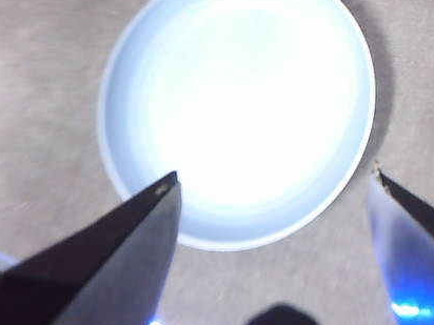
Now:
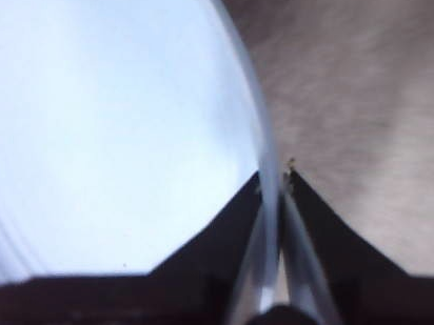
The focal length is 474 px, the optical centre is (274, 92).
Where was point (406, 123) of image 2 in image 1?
[412, 92]
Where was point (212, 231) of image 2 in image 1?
on the gripper
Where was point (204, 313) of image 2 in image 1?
on the gripper
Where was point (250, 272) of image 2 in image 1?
on the gripper
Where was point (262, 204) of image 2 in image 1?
on the gripper
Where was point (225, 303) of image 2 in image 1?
on the gripper
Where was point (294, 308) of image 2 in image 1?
on the gripper
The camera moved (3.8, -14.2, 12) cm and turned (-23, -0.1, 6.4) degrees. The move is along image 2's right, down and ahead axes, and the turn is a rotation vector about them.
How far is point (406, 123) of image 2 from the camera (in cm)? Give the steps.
Match in image 1: (412, 92)
Lens distortion: small
Without the rotation = (412, 92) rotated by (23, 0.1, -6.4) degrees = (414, -127)
Parallax in y = -127 − 123 = -250 px
Pixels from centre = -127 − 92 = -219 px
Depth = (focal length × move down − pixels from centre × move ahead) / parallax = (474 × (-14.2) − (-219) × 12) / (-250) = (-6730.8 − (-2628)) / (-250) = -4102.8 / (-250) = 16.4 cm
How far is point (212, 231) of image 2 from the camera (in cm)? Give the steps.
Match in image 1: it moves with the camera, so can't triangulate
Depth ≈ 9.4 cm
